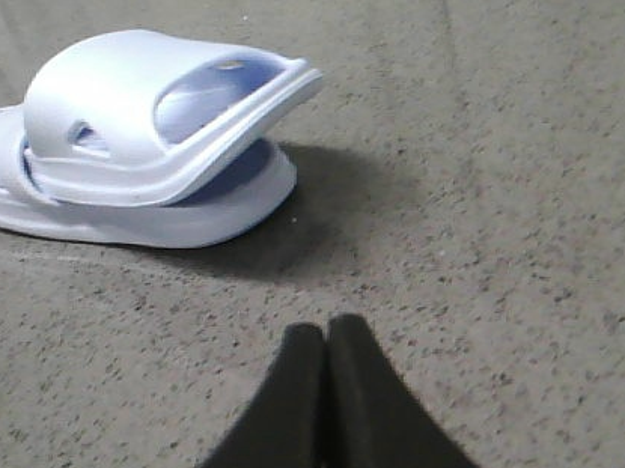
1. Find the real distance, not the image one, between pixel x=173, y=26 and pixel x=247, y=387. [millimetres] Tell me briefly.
Somewhere around 434 millimetres.
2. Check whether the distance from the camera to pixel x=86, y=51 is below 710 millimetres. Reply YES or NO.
YES
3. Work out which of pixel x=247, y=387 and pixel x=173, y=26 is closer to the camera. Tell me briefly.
Closer: pixel x=247, y=387
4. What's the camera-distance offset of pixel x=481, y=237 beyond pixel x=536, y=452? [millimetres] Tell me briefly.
Roughly 81 millimetres farther from the camera.
